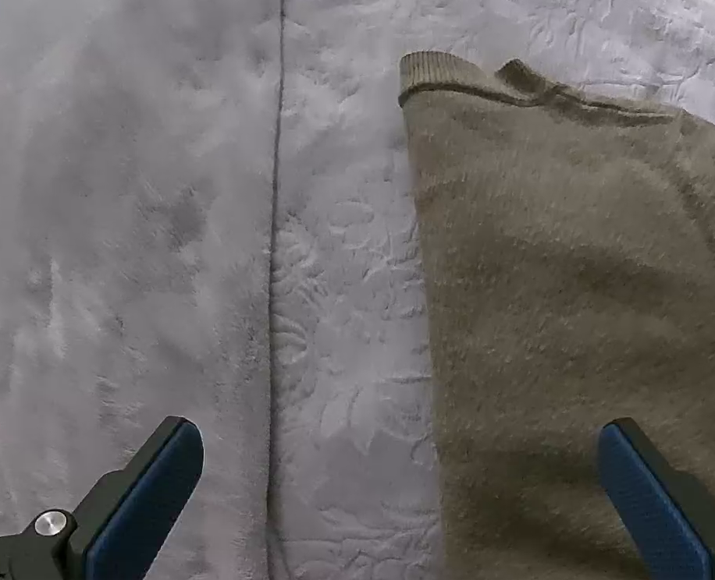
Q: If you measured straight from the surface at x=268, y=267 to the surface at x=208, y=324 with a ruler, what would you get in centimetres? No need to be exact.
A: 4cm.
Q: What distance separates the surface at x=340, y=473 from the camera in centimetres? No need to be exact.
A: 23cm.
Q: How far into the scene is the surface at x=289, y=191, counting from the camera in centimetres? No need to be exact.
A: 26cm.
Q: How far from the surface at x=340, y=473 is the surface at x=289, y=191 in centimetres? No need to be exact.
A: 15cm.
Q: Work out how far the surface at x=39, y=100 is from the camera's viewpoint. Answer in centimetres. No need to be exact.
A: 28cm.
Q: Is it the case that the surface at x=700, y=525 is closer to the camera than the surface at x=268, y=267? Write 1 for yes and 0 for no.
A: 1
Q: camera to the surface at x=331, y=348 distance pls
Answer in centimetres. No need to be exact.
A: 25cm.
